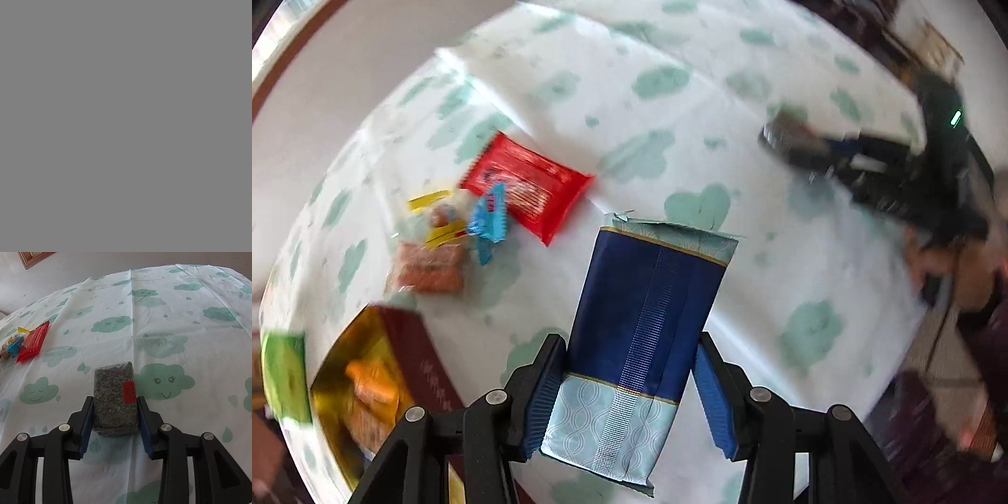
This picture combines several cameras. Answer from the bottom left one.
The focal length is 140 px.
Q: Estimate the camera's range to the grey speckled block at (114, 399).
A: 11.2 centimetres
Q: More than 7 centimetres wide: is that true of the grey speckled block at (114, 399)? Yes or no?
A: no
Q: Farther one, the tablecloth at (211, 345) or the red wrapper at (33, 343)?
A: the red wrapper
